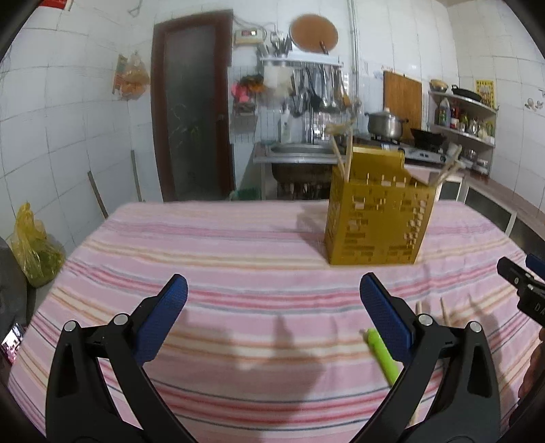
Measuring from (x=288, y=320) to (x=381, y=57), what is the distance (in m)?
1.919

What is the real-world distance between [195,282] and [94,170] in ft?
4.408

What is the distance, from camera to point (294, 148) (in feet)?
4.097

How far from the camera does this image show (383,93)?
1.317 meters

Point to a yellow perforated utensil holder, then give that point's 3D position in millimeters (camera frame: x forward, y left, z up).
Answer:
(380, 218), at (259, -146, -1)

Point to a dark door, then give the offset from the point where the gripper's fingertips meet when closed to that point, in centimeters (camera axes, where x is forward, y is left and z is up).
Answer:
(192, 109), offset (122.4, 60.4, 84.9)

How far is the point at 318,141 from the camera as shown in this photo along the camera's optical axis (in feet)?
4.660

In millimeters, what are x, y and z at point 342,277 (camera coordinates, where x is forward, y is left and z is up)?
(272, -97, -83)

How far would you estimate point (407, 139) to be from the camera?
4.589ft

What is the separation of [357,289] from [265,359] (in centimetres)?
14.9

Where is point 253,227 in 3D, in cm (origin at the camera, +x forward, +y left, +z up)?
(38.7, 3.4, -1.9)

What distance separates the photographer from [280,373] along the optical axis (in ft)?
0.509

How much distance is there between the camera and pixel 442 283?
0.754 ft

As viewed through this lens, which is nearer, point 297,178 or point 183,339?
point 183,339

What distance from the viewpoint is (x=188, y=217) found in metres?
0.416

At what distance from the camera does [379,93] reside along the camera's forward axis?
1.319 m

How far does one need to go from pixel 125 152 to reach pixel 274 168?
1.235m

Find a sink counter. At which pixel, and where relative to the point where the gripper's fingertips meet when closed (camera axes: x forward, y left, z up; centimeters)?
(296,153), offset (89.6, -12.1, 35.7)

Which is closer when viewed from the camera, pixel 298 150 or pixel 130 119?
pixel 298 150

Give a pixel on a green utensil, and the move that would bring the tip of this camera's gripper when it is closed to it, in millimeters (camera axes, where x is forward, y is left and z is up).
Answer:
(383, 357), offset (21, -109, -103)

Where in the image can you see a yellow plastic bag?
[32, 248]

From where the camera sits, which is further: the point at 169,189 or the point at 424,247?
the point at 169,189
